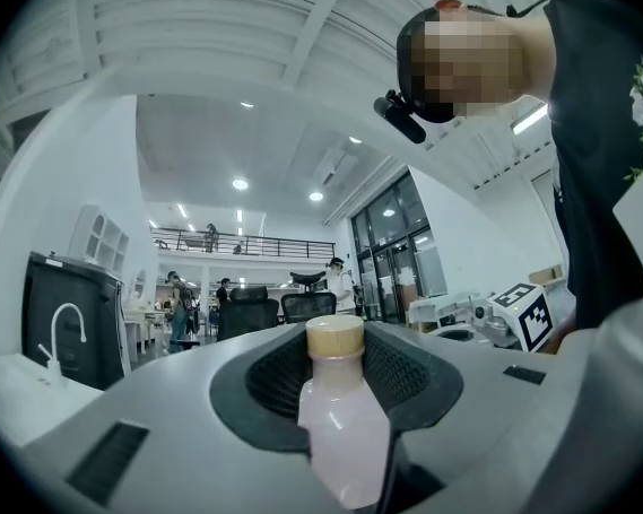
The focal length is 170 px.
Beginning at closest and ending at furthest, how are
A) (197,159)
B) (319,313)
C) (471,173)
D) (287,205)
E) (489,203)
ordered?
1. (319,313)
2. (471,173)
3. (489,203)
4. (197,159)
5. (287,205)

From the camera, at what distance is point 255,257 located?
579.5 centimetres

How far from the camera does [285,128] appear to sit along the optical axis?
3.94m

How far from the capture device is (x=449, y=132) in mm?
1480

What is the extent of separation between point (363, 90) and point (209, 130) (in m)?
4.72

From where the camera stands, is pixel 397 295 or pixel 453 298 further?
pixel 397 295

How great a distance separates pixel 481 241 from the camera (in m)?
2.71

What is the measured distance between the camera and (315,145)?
4.55 metres

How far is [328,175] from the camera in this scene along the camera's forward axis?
16.503ft

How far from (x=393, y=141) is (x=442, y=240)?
3.05 m

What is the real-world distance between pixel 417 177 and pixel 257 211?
632.5 cm

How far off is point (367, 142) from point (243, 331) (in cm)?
209.1

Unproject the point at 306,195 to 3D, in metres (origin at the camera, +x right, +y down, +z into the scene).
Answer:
(-0.614, -2.474, 6.700)

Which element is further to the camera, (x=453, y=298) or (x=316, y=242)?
(x=316, y=242)

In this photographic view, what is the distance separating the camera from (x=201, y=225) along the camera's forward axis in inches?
284.64

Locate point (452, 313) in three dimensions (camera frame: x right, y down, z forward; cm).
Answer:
(244.3, 110.8, 266.7)

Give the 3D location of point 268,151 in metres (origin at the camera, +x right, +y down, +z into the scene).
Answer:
(-1.664, -3.183, 4.617)

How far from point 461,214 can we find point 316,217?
19.900ft

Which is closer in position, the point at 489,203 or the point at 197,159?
the point at 489,203

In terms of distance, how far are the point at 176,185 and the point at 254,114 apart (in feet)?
13.71

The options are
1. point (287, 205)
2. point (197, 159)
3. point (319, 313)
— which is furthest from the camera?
point (287, 205)

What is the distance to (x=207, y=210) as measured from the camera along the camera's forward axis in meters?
6.43

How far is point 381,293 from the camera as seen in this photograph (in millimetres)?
5793
